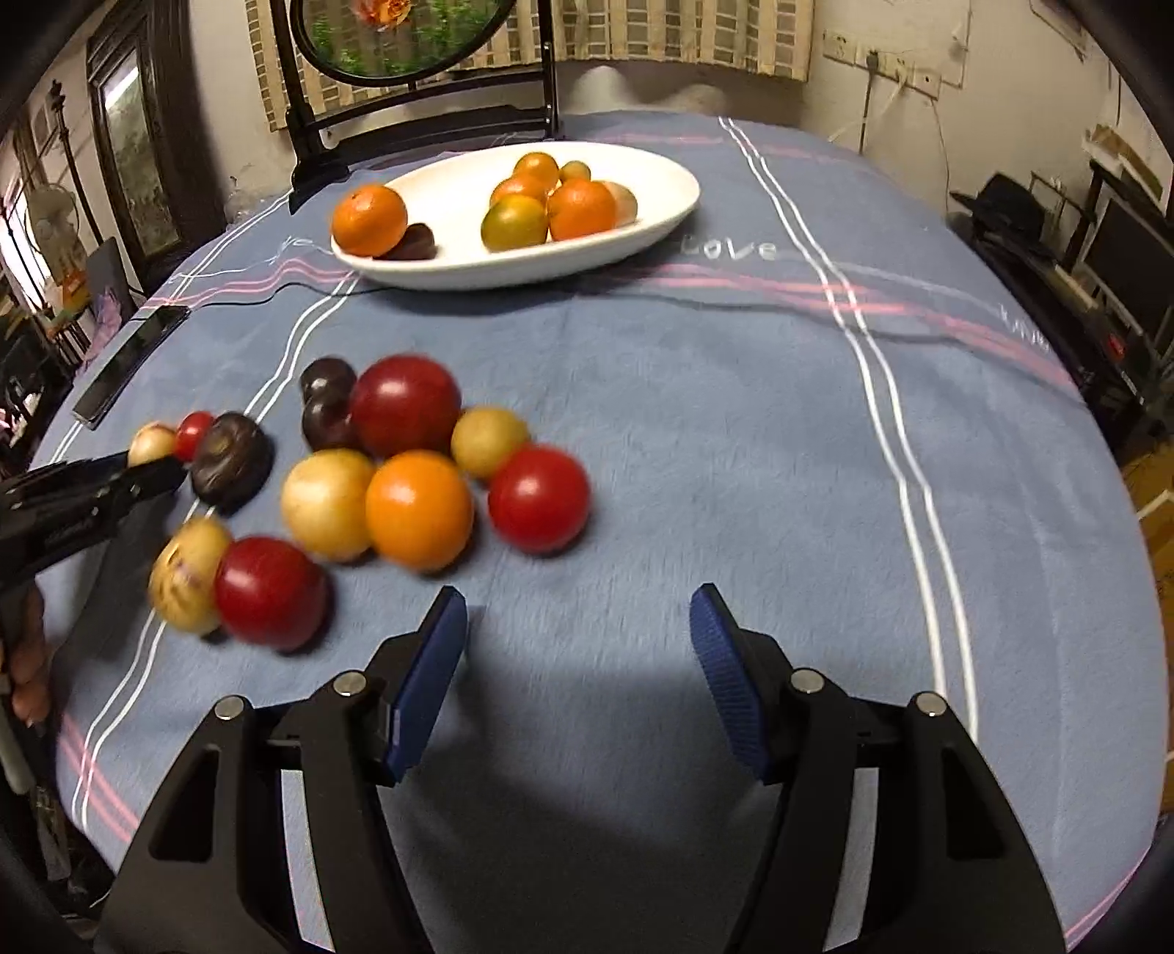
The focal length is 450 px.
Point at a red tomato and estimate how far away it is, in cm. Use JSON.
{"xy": [540, 498], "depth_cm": 12.6}
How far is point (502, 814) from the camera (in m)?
0.095
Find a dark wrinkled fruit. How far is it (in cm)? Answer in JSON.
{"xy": [234, 455], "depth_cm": 15.2}
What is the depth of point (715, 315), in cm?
20.5
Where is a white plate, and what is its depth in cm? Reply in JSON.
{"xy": [446, 194], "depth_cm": 31.9}
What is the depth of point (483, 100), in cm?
84.1
